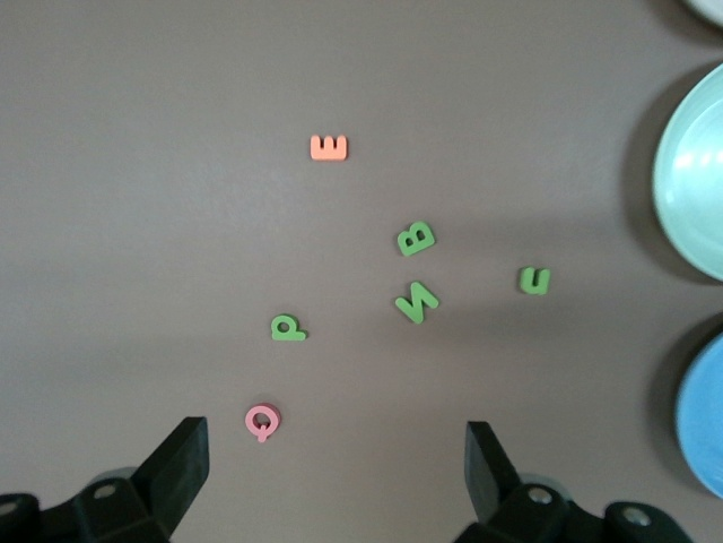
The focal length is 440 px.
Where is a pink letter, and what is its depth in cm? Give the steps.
Location: (262, 422)
Endpoints: (251, 431), (275, 407)
Apparent size = sqrt((275 - 251)^2 + (431 - 407)^2) = 34 px
Actual size ≈ 3.5 cm
Depth = focal length * actual size / apparent size = 440 * 3.5 / 34 = 45.3 cm
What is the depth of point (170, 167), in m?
0.404
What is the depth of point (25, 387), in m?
0.441
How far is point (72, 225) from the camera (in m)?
0.415
